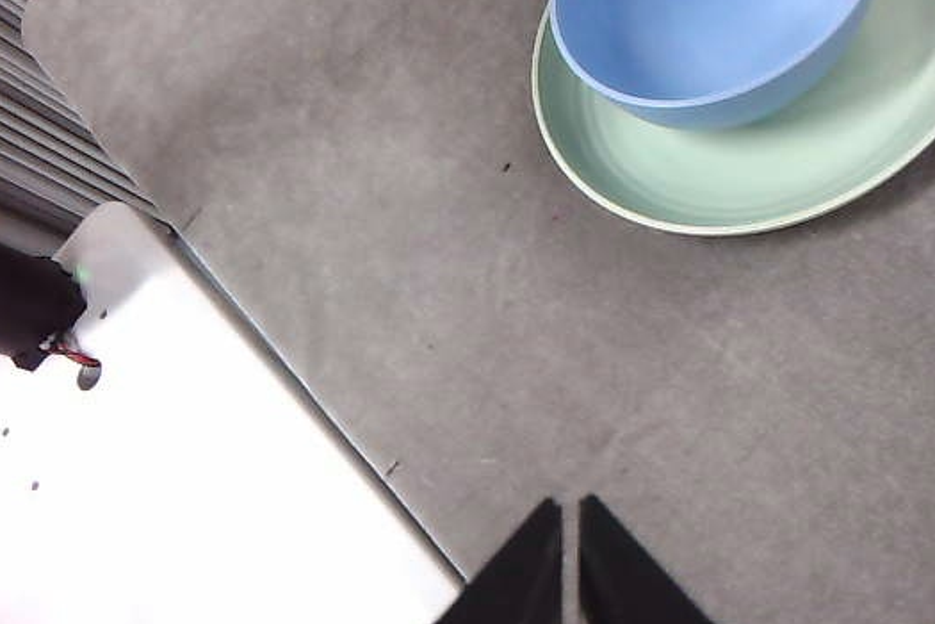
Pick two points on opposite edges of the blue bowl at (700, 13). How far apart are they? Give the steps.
True size ~ 12.8 cm
Opposite edges: (551, 16), (861, 16)
Size in the image = 861 - 551 = 310 px
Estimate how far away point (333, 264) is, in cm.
42.9
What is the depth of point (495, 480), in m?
0.354
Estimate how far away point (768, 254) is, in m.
0.336
